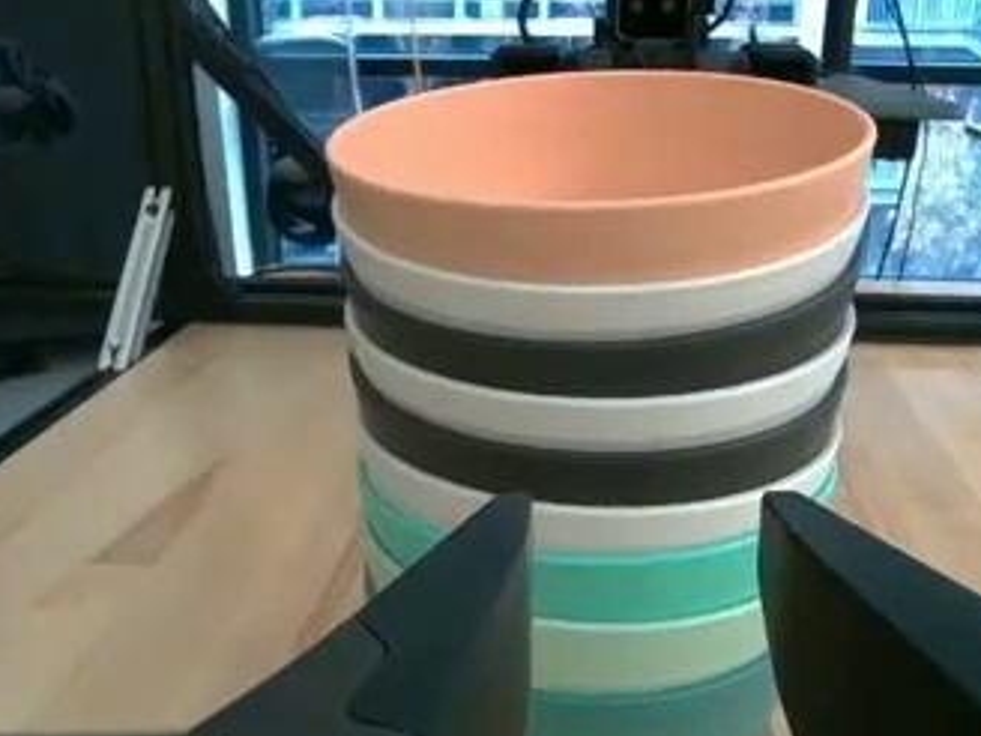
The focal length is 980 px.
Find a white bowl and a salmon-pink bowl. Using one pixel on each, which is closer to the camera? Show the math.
White bowl: pixel (524, 309), depth: about 22.1 cm
Salmon-pink bowl: pixel (611, 175), depth: about 33.9 cm
Depths: 22.1 < 33.9
Closer: white bowl
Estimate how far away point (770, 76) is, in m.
0.55
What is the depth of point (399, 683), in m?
0.06
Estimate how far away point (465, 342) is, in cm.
23.1
